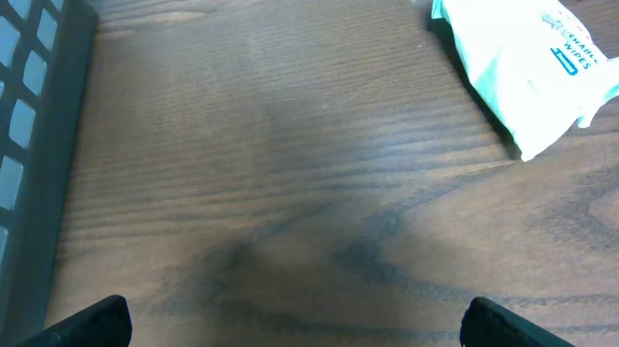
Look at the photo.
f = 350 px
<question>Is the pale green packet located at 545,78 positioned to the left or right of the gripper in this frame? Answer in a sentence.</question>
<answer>To line up with the pale green packet located at 545,78, the gripper must shift right.</answer>
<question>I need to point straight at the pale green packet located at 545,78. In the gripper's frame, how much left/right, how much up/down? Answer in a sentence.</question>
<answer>The sideways and vertical offset from the gripper's axis to the pale green packet located at 545,78 is 13.5 cm to the right and 4.6 cm up.</answer>
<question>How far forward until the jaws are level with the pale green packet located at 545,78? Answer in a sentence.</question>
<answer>In the pointing direction, the distance still to close between the jaws and the pale green packet located at 545,78 is 12.2 cm.</answer>
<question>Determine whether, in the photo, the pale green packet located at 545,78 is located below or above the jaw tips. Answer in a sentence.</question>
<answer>In the photo, the pale green packet located at 545,78 is above the jaw tips.</answer>
